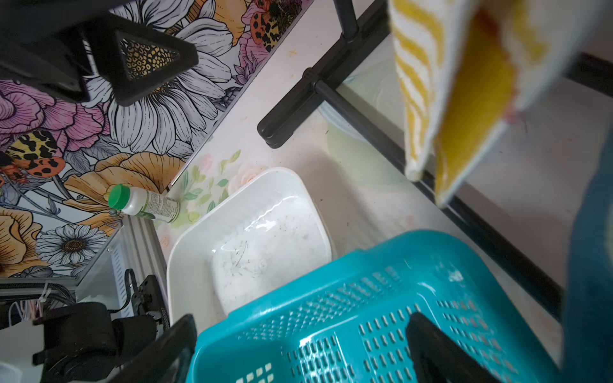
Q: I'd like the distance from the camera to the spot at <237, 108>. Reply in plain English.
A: Roughly 46.5 centimeters from the viewpoint.
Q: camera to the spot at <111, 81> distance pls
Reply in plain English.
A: Around 18.3 centimeters.
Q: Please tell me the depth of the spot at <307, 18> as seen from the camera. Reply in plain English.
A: It's roughly 43.7 centimeters from the lens.
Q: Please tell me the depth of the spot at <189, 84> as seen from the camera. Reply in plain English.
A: Around 44.6 centimeters.
